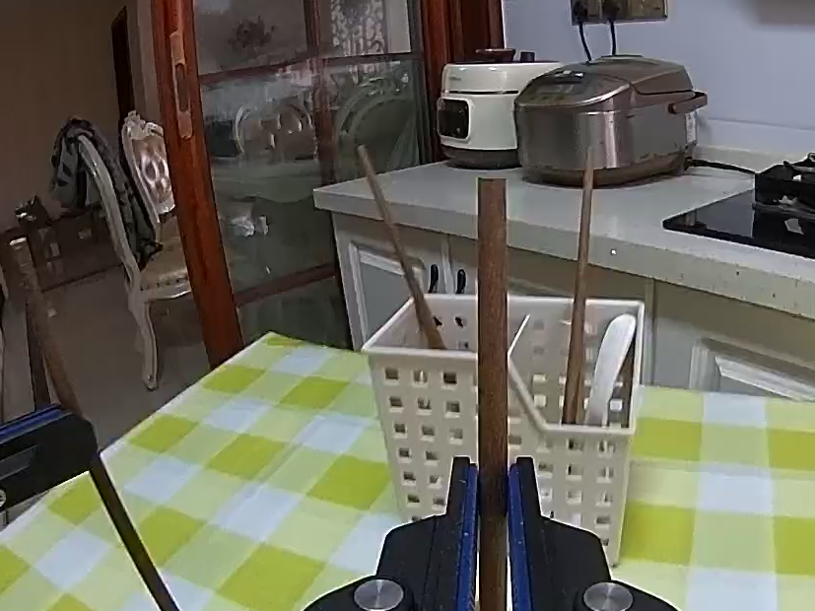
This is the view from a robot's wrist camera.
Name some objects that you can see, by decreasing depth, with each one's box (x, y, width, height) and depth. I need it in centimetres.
1. white dining chair: [121, 111, 57, 132], 277.0 cm
2. white dining chair: [78, 136, 113, 254], 206.9 cm
3. white wall cabinet: [334, 217, 120, 133], 118.5 cm
4. silver rice cooker: [436, 60, 122, 108], 116.2 cm
5. silver rice cooker: [514, 55, 193, 130], 92.5 cm
6. white wall cabinet: [448, 238, 206, 145], 84.9 cm
7. white spoon: [585, 313, 53, 114], 35.4 cm
8. white plastic basket: [364, 295, 281, 269], 33.0 cm

